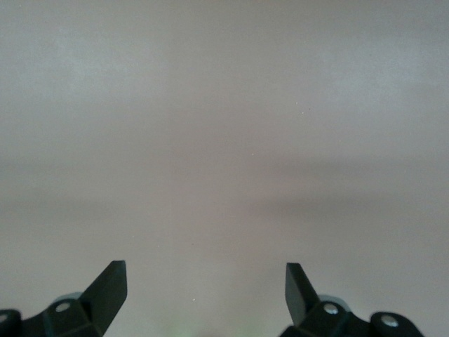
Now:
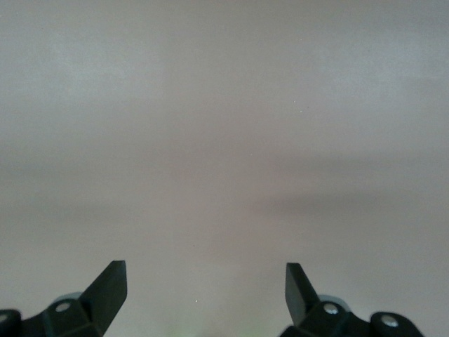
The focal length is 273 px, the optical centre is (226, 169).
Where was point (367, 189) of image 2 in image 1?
[365, 191]
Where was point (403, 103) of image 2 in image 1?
[403, 107]
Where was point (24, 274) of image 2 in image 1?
[19, 271]
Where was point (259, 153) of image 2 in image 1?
[261, 153]
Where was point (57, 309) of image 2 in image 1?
on the gripper
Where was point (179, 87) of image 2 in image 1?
[182, 85]
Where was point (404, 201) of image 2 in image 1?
[401, 203]
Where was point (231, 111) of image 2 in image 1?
[234, 110]
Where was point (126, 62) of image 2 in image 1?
[130, 59]
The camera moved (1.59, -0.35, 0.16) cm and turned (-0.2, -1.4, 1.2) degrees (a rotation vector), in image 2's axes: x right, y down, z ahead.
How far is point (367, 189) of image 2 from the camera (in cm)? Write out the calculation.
In image 1: (365, 191)
Lens distortion: small
With the camera's turn undone = (365, 191) rotated by (0.2, 1.4, -1.2) degrees = (374, 187)
Parallax in x = 374 − 367 = 7 px, too small to triangulate
Depth by eye ≈ 56.8 cm
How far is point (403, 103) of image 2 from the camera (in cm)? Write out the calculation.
In image 1: (403, 107)
Lens distortion: small
With the camera's turn undone = (403, 107) rotated by (0.2, 1.4, -1.2) degrees = (411, 101)
Parallax in x = 411 − 403 = 8 px, too small to triangulate
Depth by eye ≈ 52.9 cm
